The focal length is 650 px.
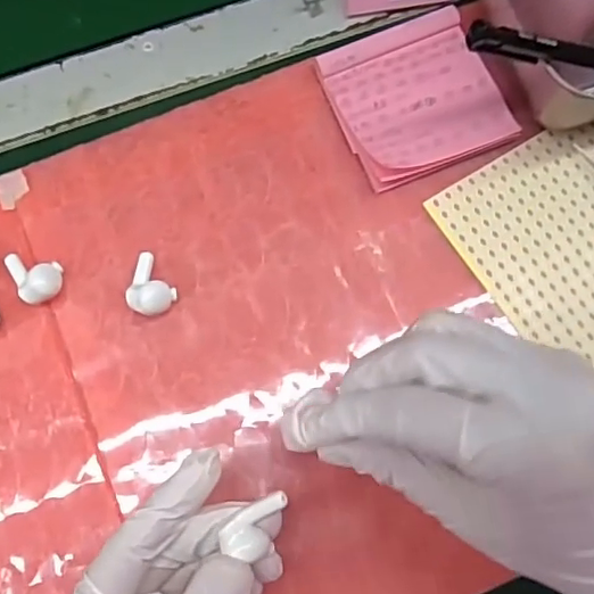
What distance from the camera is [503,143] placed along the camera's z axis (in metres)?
0.331

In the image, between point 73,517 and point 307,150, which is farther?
point 307,150

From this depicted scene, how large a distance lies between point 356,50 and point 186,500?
23.3cm

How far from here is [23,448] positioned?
27.6 cm

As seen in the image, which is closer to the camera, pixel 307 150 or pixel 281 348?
pixel 281 348

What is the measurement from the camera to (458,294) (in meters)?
0.309

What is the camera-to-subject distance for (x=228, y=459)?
0.283 metres

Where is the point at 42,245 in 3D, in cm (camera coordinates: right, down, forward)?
(-12.1, -2.4, 30.3)

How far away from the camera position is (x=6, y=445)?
276mm

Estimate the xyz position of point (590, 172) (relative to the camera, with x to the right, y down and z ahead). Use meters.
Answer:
(0.141, -0.059, 0.333)

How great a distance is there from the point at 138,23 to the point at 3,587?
28.6cm

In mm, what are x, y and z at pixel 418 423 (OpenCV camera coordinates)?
(36, 39, 199)

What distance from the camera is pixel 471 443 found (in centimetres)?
19.0

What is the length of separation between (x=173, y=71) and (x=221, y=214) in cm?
8.8

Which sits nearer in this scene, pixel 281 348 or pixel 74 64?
pixel 281 348

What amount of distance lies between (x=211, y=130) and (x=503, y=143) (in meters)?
0.143

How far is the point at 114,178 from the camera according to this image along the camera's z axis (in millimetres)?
315

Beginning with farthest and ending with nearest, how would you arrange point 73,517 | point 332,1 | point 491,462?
point 332,1, point 73,517, point 491,462

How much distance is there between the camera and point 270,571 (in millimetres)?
234

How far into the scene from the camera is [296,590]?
27.0cm

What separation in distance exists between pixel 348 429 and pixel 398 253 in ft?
0.398

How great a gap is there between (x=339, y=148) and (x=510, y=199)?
0.281ft

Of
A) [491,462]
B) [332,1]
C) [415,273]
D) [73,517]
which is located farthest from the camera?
[332,1]
